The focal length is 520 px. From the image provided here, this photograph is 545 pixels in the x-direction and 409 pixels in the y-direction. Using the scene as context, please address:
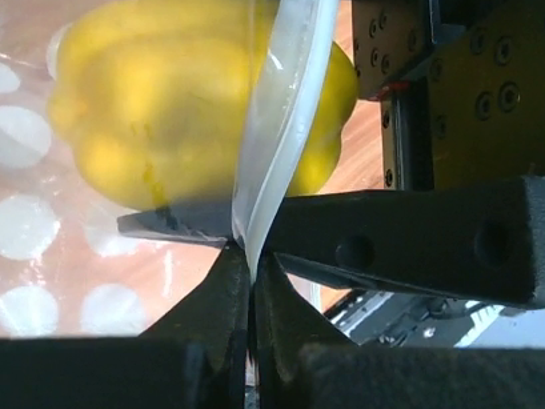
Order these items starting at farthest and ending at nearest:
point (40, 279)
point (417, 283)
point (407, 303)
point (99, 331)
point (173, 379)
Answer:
point (407, 303), point (99, 331), point (40, 279), point (417, 283), point (173, 379)

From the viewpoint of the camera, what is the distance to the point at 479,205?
0.094 metres

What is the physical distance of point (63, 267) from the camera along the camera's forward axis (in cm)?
33.7

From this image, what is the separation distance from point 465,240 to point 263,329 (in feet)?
0.134

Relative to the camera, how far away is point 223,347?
77 mm

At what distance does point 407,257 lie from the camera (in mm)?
109

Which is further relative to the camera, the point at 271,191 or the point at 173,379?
the point at 271,191

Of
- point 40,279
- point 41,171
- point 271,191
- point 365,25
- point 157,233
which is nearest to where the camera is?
point 271,191

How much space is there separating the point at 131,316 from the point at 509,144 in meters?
0.309

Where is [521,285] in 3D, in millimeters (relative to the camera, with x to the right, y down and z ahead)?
(40, 13, 86)

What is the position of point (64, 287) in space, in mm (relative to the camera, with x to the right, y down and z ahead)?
(-137, 54, 339)

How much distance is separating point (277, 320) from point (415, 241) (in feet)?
0.115

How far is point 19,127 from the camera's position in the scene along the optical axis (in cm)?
30.2

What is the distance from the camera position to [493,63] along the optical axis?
11.3 cm

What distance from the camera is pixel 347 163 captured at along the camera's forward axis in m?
0.435

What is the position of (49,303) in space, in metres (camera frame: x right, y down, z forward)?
(-0.146, 0.065, 0.337)

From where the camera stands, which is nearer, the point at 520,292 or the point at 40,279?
the point at 520,292

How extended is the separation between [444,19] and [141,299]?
28.6cm

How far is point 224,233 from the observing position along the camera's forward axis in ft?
0.481

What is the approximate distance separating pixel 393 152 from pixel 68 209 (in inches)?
8.94

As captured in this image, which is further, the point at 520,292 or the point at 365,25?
the point at 365,25

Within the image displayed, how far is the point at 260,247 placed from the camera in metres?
0.132

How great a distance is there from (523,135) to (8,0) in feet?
0.970
